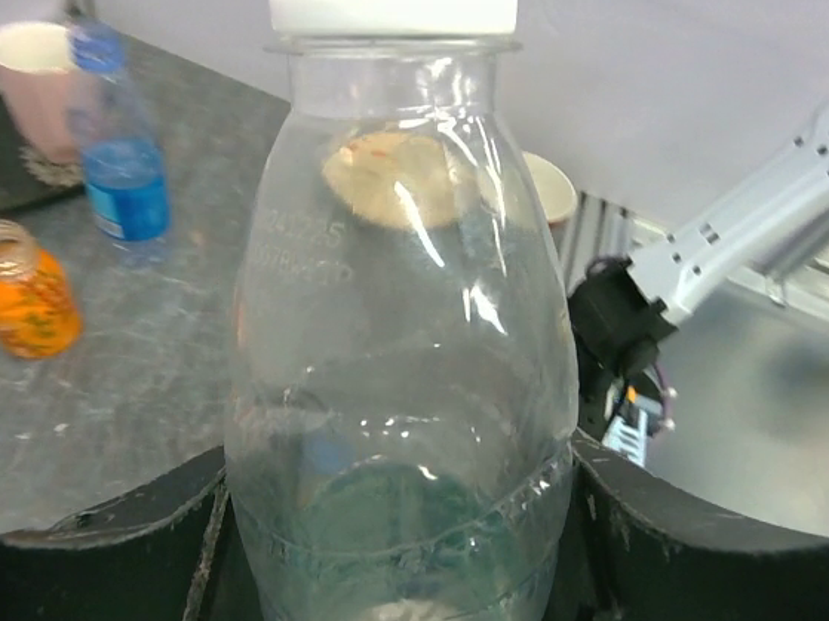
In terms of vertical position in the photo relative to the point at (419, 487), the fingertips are further up.
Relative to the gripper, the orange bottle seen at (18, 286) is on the left.
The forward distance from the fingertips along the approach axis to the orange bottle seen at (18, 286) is 0.215 metres.
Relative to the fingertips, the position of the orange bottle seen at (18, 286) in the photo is higher.
